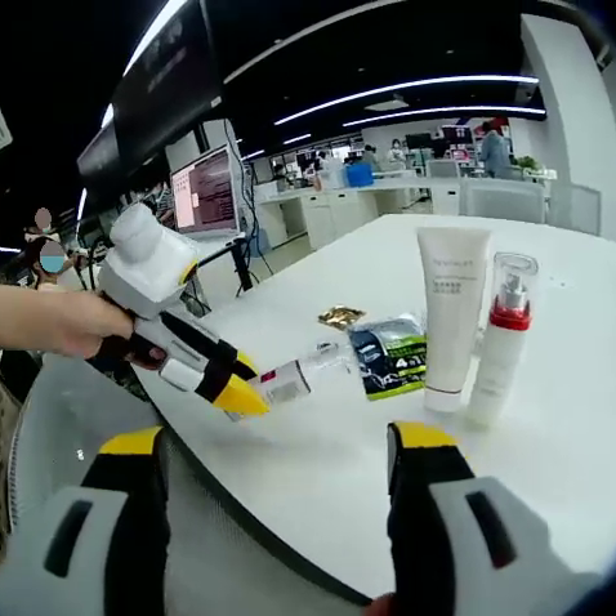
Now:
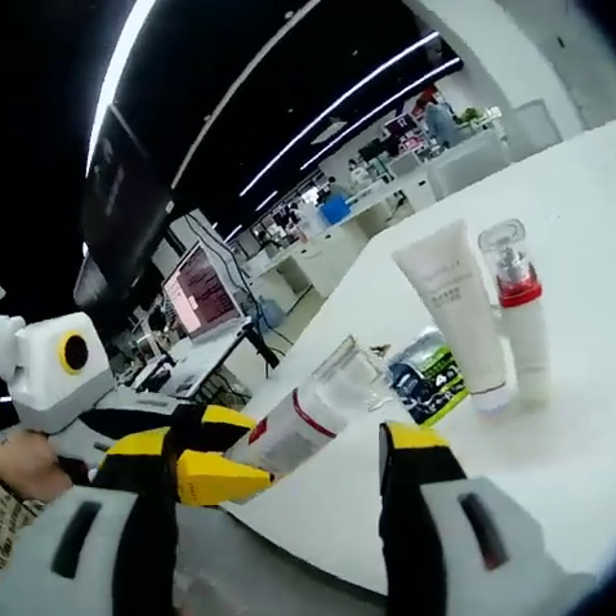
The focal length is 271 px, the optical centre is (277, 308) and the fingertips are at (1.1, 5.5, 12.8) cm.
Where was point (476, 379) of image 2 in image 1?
[437, 374]
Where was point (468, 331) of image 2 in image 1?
[452, 326]
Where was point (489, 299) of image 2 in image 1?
[480, 310]
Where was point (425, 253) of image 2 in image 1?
[445, 241]
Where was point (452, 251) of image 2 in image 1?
[470, 252]
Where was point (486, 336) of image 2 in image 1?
[464, 340]
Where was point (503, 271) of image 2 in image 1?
[504, 292]
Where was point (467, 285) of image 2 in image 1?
[469, 286]
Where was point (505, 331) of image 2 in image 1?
[481, 350]
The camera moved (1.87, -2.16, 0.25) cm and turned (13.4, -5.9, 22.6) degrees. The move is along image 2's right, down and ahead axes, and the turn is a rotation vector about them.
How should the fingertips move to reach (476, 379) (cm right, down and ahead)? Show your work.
Match in image 1: (437, 374)
Lens distortion: too large to triangulate
Estimated depth ≈ 18.4 cm
Right of the camera ≈ 17.4 cm
Down from the camera ≈ 6.2 cm
Offset = (right, down, depth) - fingertips = (17.4, 6.2, 18.4) - (1.1, 5.5, 12.8) = (16.3, 0.7, 5.6) cm
Would the fingertips close on that exact spot? no
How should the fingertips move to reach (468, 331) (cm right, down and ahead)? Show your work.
Match in image 1: (452, 326)
Lens distortion: too large to triangulate
Estimated depth ≈ 17.0 cm
Right of the camera ≈ 14.7 cm
Down from the camera ≈ 1.8 cm
Offset = (right, down, depth) - fingertips = (14.7, 1.8, 17.0) - (1.1, 5.5, 12.8) = (13.6, -3.7, 4.2) cm
Would the fingertips close on that exact spot? no
